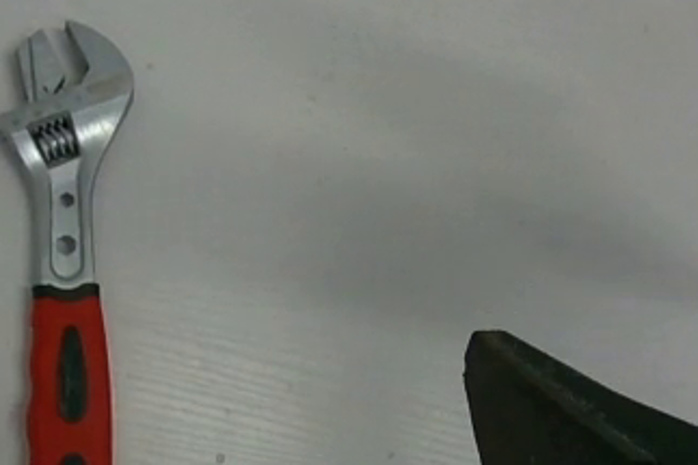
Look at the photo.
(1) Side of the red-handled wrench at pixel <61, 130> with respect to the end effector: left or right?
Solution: Left
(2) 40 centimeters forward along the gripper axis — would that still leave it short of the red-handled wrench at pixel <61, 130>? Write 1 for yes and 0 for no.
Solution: 0
